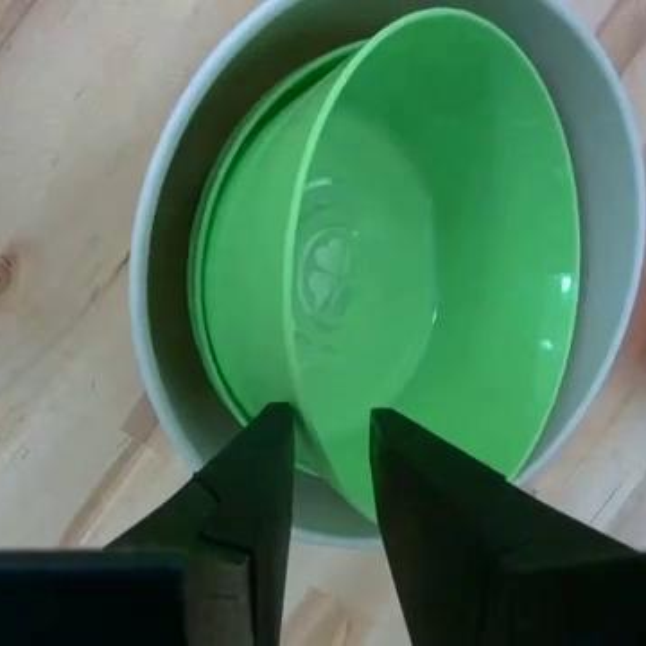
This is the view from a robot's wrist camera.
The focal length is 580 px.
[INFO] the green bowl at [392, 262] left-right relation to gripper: right
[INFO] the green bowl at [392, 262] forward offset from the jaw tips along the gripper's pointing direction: 7 cm
